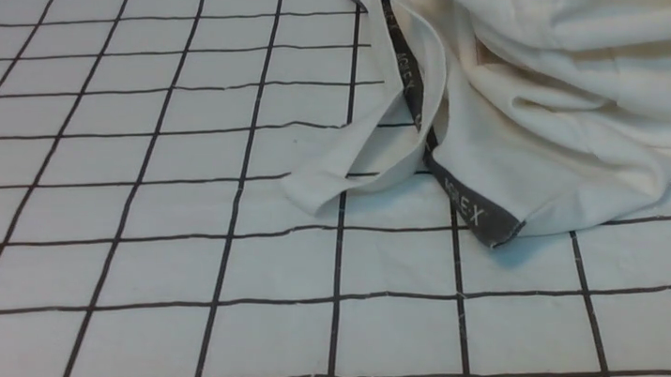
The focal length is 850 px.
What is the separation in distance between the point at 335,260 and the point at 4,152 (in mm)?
182

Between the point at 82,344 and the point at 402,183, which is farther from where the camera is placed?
the point at 402,183

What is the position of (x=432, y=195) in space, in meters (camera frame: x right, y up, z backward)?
(0.042, -0.003, -0.365)

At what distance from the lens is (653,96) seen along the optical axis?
0.354 metres

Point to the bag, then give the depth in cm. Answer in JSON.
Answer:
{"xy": [593, 76], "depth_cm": 35.4}

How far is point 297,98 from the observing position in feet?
1.428

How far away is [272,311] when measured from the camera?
0.320m

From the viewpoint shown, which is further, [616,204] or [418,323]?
[616,204]

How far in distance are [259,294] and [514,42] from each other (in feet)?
0.494

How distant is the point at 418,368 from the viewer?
0.956ft

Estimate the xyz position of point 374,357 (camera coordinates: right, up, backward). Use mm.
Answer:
(14, -60, -297)

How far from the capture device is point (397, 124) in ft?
1.346

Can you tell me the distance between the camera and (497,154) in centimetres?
34.9

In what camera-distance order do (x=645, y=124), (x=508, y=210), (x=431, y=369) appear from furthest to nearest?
(x=645, y=124) > (x=508, y=210) > (x=431, y=369)

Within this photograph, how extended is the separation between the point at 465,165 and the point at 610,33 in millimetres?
80

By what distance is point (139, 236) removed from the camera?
0.362 metres

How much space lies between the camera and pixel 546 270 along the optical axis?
323mm

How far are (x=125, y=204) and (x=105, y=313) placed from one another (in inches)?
2.57
